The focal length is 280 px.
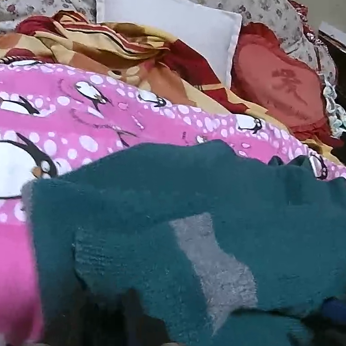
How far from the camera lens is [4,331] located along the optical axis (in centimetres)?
10.7

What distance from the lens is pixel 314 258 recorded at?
0.562ft

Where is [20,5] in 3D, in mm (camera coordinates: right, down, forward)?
(-350, -463, 540)

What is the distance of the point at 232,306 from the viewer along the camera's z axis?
13.1 cm

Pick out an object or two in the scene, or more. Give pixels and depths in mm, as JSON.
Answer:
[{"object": "white pillow", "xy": [175, 24], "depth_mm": 628}, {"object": "red cushion", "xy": [282, 86], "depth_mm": 747}, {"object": "crumpled red-and-yellow sheet", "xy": [90, 41], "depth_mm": 512}, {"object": "teal sweater", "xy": [241, 211], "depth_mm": 194}]

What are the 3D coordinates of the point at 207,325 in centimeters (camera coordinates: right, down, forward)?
(2.1, 7.6, 12.4)

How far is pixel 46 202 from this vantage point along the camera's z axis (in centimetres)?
13.8

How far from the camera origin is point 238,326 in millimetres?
131

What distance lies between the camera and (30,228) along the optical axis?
5.15 inches

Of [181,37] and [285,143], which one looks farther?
[181,37]

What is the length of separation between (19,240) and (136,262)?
0.077 metres

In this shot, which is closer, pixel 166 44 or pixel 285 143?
pixel 285 143

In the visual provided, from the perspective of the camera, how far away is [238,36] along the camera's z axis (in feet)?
2.375

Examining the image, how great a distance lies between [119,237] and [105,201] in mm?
24

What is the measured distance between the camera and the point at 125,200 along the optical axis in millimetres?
160

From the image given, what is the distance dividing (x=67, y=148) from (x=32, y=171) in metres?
0.029

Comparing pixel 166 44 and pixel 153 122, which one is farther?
pixel 166 44

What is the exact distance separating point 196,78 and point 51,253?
1.737 feet
